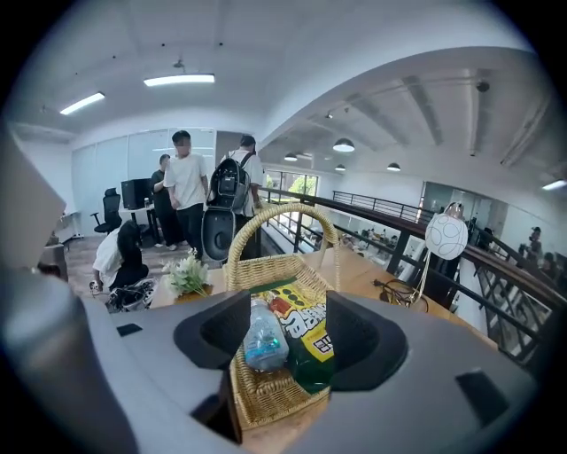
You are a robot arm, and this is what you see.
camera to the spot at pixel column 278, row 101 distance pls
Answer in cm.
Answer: 206.2 cm or so.
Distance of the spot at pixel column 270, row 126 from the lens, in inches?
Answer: The depth is 97.2 in.
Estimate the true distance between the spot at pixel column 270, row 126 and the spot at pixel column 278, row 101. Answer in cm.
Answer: My estimate is 53.9 cm.
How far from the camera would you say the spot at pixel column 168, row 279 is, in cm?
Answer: That's 33.2 cm.
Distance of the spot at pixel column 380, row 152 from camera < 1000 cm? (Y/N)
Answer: Y
